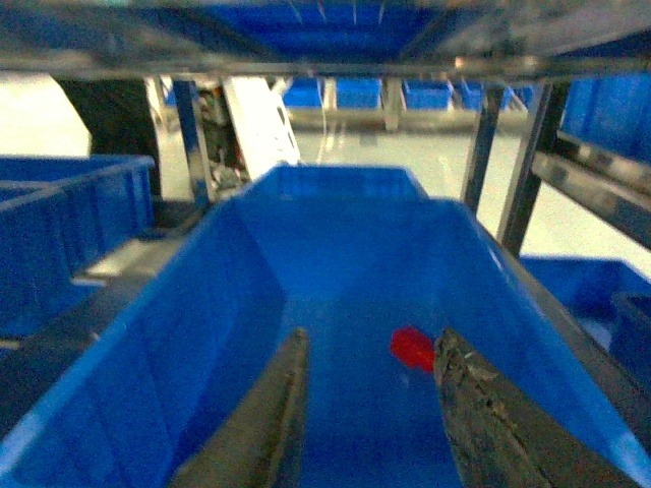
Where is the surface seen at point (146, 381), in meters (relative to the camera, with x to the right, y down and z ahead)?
(-0.144, 0.100, 0.321)

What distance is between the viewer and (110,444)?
0.889 ft

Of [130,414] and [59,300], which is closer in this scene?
[130,414]

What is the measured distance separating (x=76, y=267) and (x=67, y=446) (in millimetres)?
607

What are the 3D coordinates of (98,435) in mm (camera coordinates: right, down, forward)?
(-148, 115, 260)

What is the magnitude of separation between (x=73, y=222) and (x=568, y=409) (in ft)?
2.579

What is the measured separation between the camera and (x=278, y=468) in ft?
0.235

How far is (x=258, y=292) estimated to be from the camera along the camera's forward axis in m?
0.617

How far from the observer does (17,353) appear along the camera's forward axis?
45.9 centimetres

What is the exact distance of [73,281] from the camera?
74.1cm

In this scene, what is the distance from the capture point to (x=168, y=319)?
0.361 m

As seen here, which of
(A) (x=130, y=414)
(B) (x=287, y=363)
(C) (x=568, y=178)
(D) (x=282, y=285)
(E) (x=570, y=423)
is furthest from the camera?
(C) (x=568, y=178)

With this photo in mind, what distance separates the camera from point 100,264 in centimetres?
87.6

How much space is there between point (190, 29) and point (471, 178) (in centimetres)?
74.2

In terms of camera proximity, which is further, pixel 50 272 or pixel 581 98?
pixel 581 98

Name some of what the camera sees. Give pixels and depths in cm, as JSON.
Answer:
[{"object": "dark blue crate", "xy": [204, 306], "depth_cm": 44.9}]

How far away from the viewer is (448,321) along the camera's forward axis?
55.1 centimetres

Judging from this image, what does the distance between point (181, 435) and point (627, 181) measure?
71.9cm
